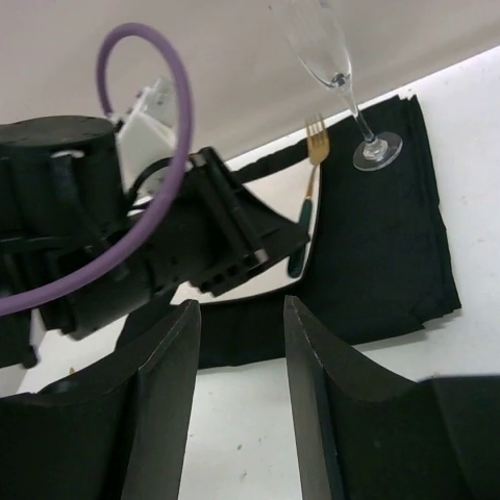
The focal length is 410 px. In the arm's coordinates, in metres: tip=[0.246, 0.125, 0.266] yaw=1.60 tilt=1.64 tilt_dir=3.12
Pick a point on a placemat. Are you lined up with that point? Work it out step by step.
Placemat: pixel (377, 278)
Where the gripper would land if it went straight down: (444, 478)
Offset right in the image ≈ -0.004 m
Offset up in the image ≈ 0.177 m
Image right, in the arm's axes = (cos(yaw), sin(yaw)) = (cos(1.60), sin(1.60)) = (-0.029, 1.000)
Image up, in the arm's axes = (-sin(yaw), cos(yaw)) = (-1.000, -0.029)
Move = offset right × image right + offset up × image up = -0.004 × (-0.029, 1.000) + 0.177 × (-1.000, -0.029) = (-0.177, -0.009) m
Goal = tip + move = (0.246, 0.125) + (-0.177, -0.009) = (0.069, 0.116) m
Distance to move = √((-0.177)² + (-0.009)²) = 0.177 m
Lined up (within 0.02 m)? 0.177 ≥ 0.02, so no
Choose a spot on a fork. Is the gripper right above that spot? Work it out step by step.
Fork: pixel (297, 263)
Where the gripper would land if it went straight down: (444, 478)
Offset right in the image ≈ -0.081 m
Offset up in the image ≈ 0.229 m
Image right, in the arm's axes = (cos(yaw), sin(yaw)) = (cos(1.60), sin(1.60)) = (-0.029, 1.000)
Image up, in the arm's axes = (-sin(yaw), cos(yaw)) = (-1.000, -0.029)
Move = offset right × image right + offset up × image up = -0.081 × (-0.029, 1.000) + 0.229 × (-1.000, -0.029) = (-0.227, -0.088) m
Goal = tip + move = (0.246, 0.125) + (-0.227, -0.088) = (0.019, 0.037) m
Distance to move = √((-0.227)² + (-0.088)²) = 0.243 m
Lined up (within 0.02 m)? 0.243 ≥ 0.02, so no
